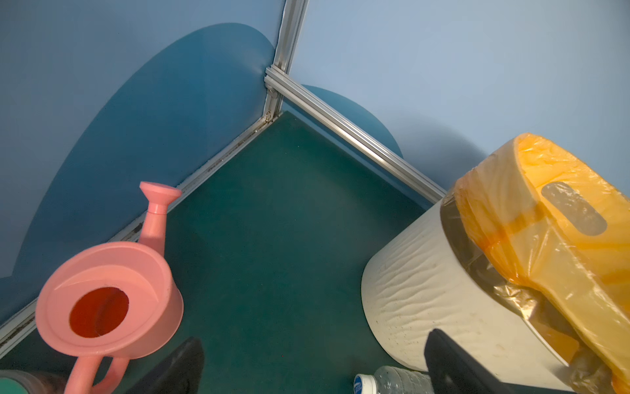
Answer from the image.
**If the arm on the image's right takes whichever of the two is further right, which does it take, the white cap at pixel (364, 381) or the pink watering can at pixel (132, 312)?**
The white cap

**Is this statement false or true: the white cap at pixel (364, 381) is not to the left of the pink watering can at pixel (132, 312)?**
True

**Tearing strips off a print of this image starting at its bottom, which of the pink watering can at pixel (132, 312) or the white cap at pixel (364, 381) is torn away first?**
The white cap

